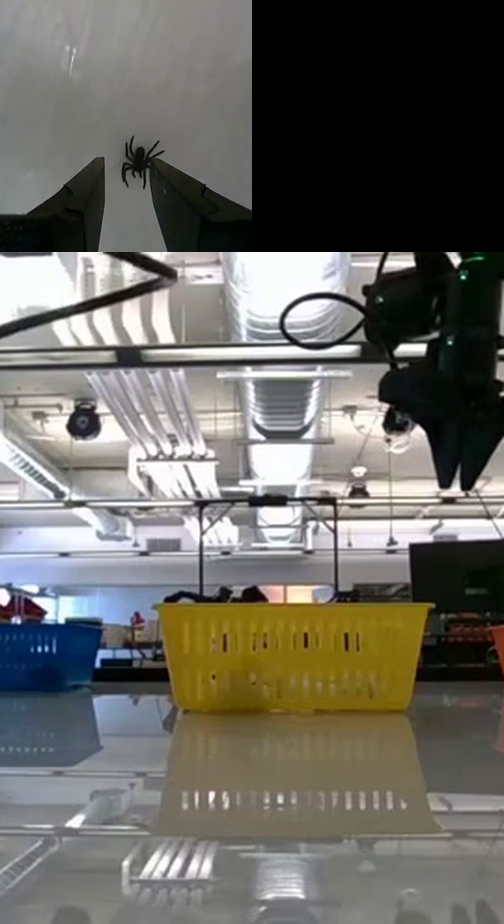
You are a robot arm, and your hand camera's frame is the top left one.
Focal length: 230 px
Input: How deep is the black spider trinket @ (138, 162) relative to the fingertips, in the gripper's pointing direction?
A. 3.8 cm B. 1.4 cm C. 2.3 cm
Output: A. 3.8 cm
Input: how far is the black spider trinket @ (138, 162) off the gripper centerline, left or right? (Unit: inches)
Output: 0.4 in right
